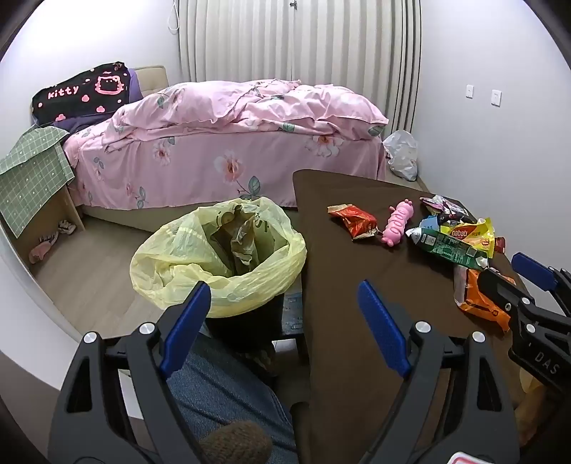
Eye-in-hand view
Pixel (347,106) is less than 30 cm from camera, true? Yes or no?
no
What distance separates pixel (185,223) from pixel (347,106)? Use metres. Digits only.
0.506
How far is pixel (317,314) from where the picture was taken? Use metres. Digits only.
0.231
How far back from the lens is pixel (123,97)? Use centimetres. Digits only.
128.3
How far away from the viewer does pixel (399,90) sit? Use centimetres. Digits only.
170.2
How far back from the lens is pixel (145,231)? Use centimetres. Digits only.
109.1
